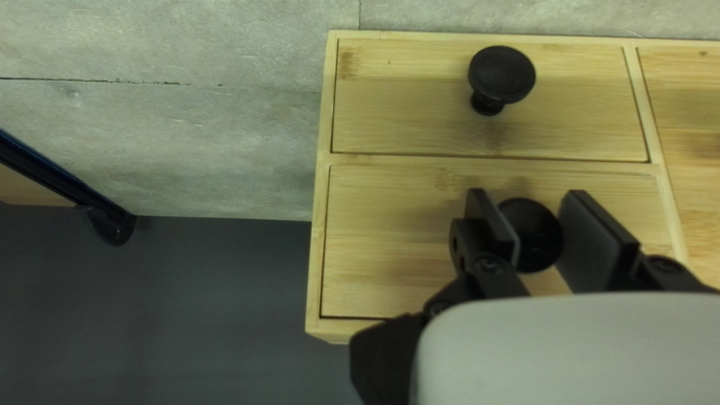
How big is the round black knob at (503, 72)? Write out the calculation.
Real size ≈ 2.9 cm
Edge pixels: (474, 90), (528, 58)
Size in the image = √((528 − 474)² + (90 − 58)²) = 63 px
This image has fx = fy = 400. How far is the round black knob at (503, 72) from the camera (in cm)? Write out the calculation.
Distance = focal length × real size / size in the image = 400 × 2.9 / 63 = 18.4 cm
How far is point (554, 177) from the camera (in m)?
0.187
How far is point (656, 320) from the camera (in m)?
0.075
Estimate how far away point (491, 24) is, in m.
0.220
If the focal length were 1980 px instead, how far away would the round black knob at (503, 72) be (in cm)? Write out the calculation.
Distance = focal length × real size / size in the image = 1980 × 2.9 / 63 = 91.1 cm
